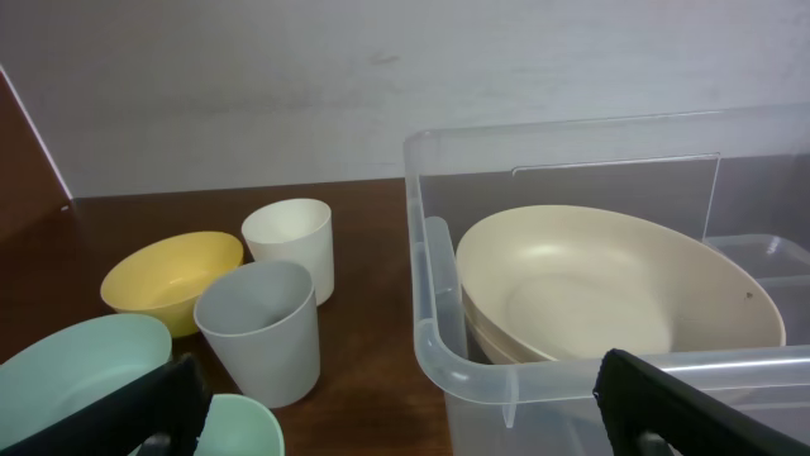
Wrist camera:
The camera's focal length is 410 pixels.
In order to align with the cup at pixel [255, 310], should the arm translate left or right? Reply in plain English. Answer: To reach the cup at pixel [255, 310], the hand has to go left.
How much more must the gripper move forward for its fingers to be level with the yellow bowl at pixel [153, 285]? In cm, please. Reply in plain English. Answer: For the fingertips to be even with the yellow bowl at pixel [153, 285], the arm must advance 26.1 cm.
Align with the yellow bowl at pixel [153, 285]: left or right? Reply in plain English. Answer: To reach the yellow bowl at pixel [153, 285], the hand has to go left.
How much reach is still needed along the approach axis to get level with the cup at pixel [255, 310]? In cm, please. Reply in plain English. Answer: In the gripper's forward direction, the gap from the tips to the cup at pixel [255, 310] measures 17.1 cm.
